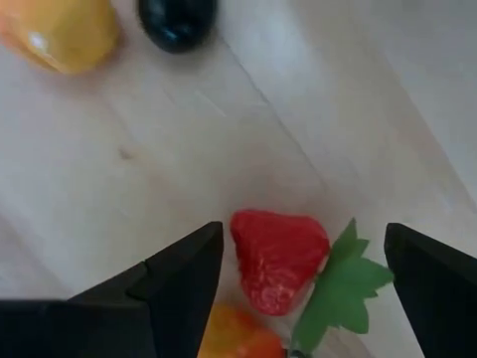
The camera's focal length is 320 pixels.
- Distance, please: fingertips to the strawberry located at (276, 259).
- 1.5 cm, roughly.
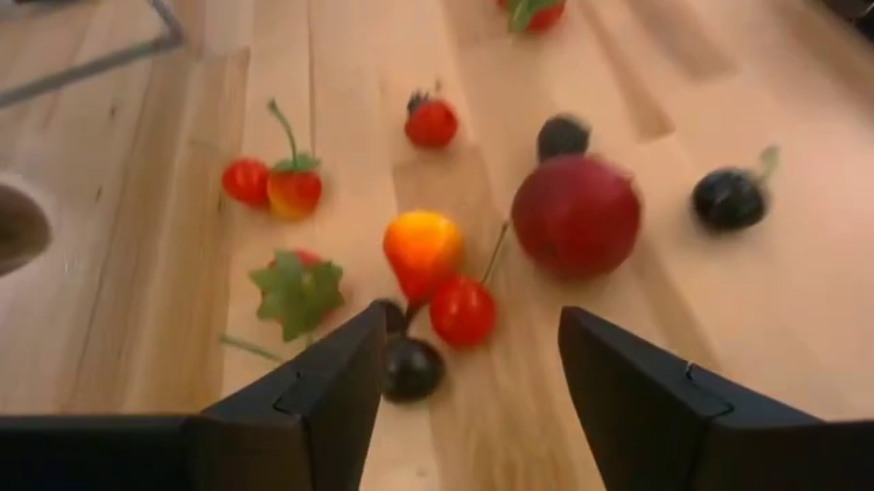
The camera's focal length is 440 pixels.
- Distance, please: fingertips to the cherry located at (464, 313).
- 5.4 cm, roughly.
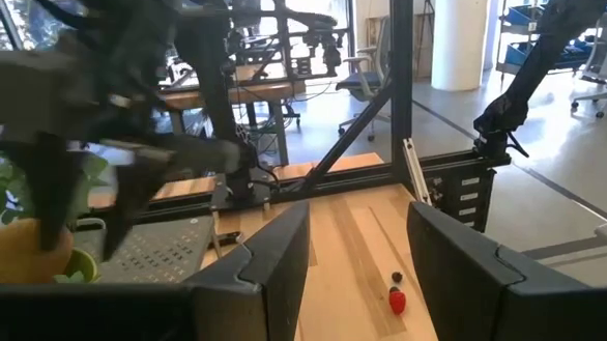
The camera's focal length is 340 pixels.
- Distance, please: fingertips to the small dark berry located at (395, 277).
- 43.0 cm, roughly.
